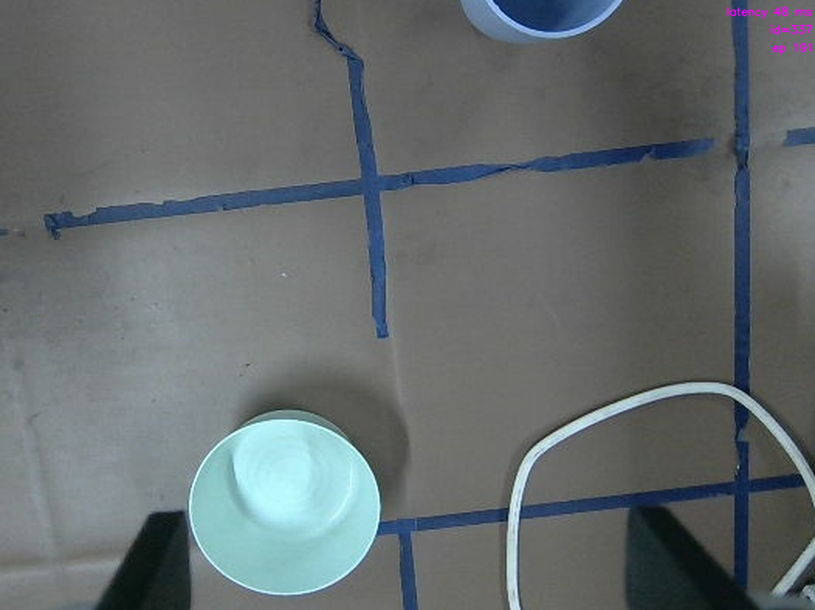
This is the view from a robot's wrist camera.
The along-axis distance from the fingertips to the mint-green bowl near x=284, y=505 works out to 32.1 cm.
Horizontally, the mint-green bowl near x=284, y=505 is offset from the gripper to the left.
